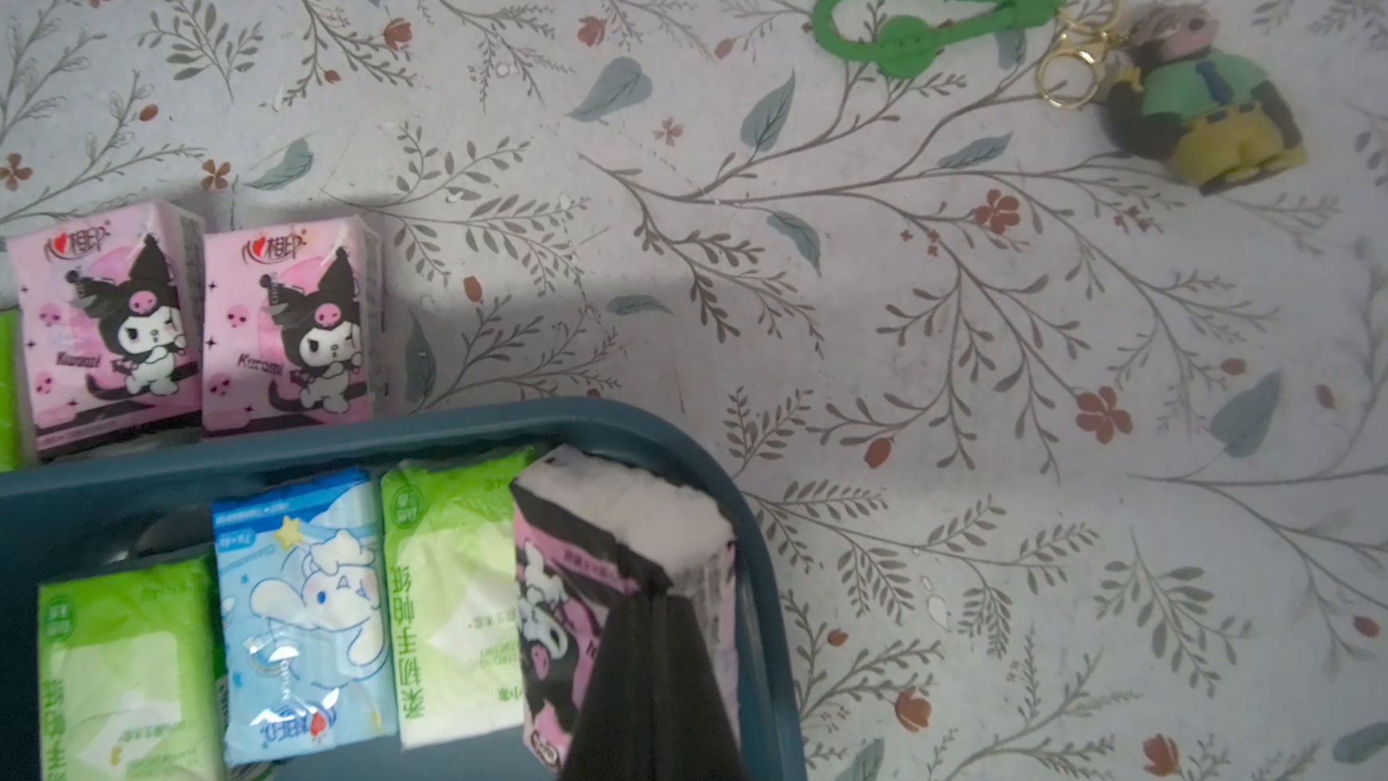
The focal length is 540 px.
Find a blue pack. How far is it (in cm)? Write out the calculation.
Pixel: (298, 539)
Edges: (222, 622), (386, 608)
Size in pixels = √((386 - 222)² + (622 - 608)²) = 165 px
True size ≈ 5.0 cm
Depth = focal length · true size / size in pixels = 540 · 5.0 / 165 = 16.4 cm
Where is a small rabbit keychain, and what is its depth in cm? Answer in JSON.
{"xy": [1195, 111], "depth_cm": 18.2}
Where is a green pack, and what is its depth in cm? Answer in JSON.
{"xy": [446, 503], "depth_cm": 15.3}
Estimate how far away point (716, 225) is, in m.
0.20
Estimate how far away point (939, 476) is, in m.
0.19
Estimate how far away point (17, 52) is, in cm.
22.0
